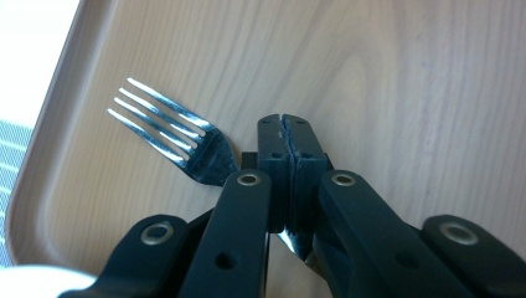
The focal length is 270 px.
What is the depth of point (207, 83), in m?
0.13
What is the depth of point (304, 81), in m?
0.12
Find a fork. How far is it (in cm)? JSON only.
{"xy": [207, 164], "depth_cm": 11.9}
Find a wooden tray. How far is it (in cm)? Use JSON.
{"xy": [401, 73], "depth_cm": 10.5}
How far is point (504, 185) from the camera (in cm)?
9.1
